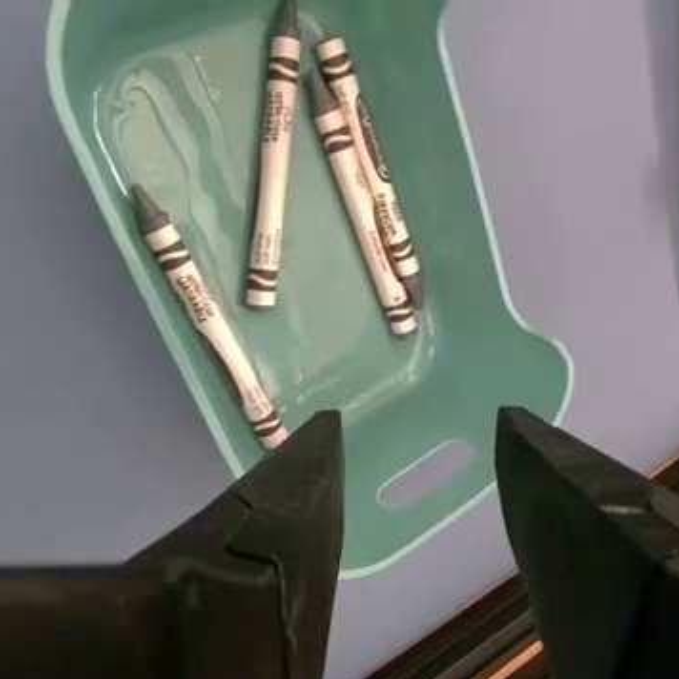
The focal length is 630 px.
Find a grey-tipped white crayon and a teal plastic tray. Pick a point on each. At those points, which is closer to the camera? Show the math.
Grey-tipped white crayon: pixel (329, 115), depth ≈ 19.3 cm
Teal plastic tray: pixel (155, 60), depth ≈ 16.9 cm
Compare the depths: 16.9 < 19.3
Closer: teal plastic tray
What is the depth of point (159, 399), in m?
0.189
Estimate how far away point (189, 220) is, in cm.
18.2
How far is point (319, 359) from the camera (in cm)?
21.2
